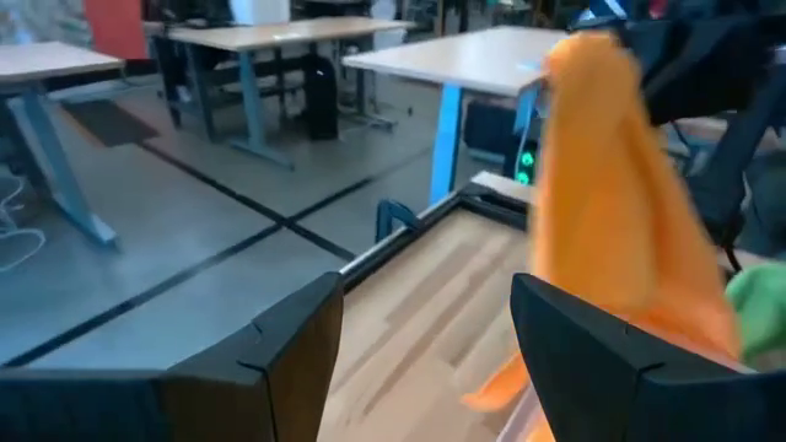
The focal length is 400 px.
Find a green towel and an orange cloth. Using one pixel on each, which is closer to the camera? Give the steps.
Green towel: pixel (757, 286), depth ≈ 44.6 cm
Orange cloth: pixel (623, 251), depth ≈ 20.4 cm
Compare the depths: 20.4 < 44.6
Closer to the camera: orange cloth
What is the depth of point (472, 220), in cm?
74.0
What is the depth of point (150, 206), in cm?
239.9
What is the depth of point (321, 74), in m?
3.240
